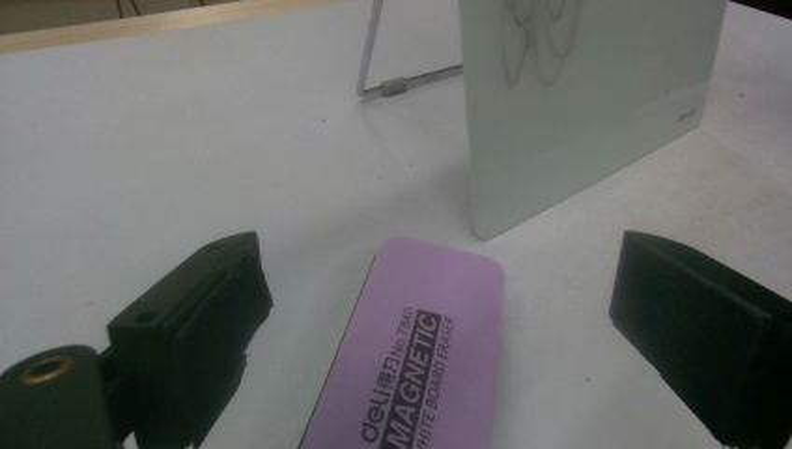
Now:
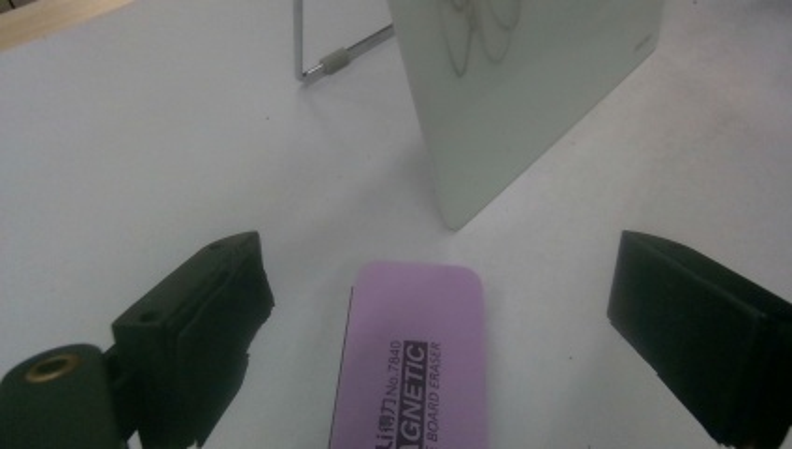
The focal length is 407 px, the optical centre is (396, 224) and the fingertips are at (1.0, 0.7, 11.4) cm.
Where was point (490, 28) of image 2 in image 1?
[544, 51]
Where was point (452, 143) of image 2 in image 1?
[495, 147]
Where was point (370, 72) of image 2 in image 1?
[426, 99]
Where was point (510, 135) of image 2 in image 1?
[551, 161]
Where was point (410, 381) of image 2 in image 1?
[417, 346]
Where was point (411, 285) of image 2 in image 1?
[434, 263]
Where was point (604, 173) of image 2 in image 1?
[639, 218]
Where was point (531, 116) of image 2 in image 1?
[573, 149]
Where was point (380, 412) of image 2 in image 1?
[381, 369]
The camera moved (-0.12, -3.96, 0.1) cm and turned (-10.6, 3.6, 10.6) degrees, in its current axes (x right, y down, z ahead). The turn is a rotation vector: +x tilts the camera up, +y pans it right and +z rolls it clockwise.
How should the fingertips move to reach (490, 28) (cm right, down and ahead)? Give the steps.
Same point in image 1: (544, 51)
Lens distortion: small
Corrected for the turn = (544, 51) rotated by (10.6, -3.6, -10.6) degrees = (486, -67)
Shift in y = -67 - 28 = -95 px
Pixels from centre = -67 - 224 = -291 px
Depth = (focal length · move down - pixels from centre · move ahead) / shift = (407 · (-3.96) - (-291) · 0.1) / (-95) = (-1611.72 - (-29.1)) / (-95) = -1582.62 / (-95) = 16.7 cm
Right of the camera = (x - centre x) · depth / focal length = (490 - 396) · 16.7 / 407 = 3.9 cm
Down from the camera = (y - centre y) · depth / focal length = (28 - 224) · 16.7 / 407 = -8.0 cm
From the fingertips = (right, down, depth) - fingertips = (3.9, -8.0, 16.7) - (1.0, 0.7, 11.4) = (2.9, -8.7, 5.3) cm
Is that point where the fingertips would close? no
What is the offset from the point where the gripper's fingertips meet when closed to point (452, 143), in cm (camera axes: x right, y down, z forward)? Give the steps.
Same point in image 1: (495, 147)
Lens distortion: small
Corrected for the turn = (495, 147) rotated by (10.6, -3.6, -10.6) degrees = (450, 51)
Shift in y = 51 - 143 = -92 px
Pixels from centre = 51 - 224 = -173 px
Depth = (focal length · move down - pixels from centre · move ahead) / shift = (407 · (-3.96) - (-173) · 0.1) / (-92) = (-1611.72 - (-17.3)) / (-92) = -1594.42 / (-92) = 17.3 cm
Right of the camera = (x - centre x) · depth / focal length = (452 - 396) · 17.3 / 407 = 2.4 cm
Down from the camera = (y - centre y) · depth / focal length = (143 - 224) · 17.3 / 407 = -3.4 cm
From the fingertips = (right, down, depth) - fingertips = (2.4, -3.4, 17.3) - (1.0, 0.7, 11.4) = (1.4, -4.1, 5.9) cm
Is that point where the fingertips would close? no
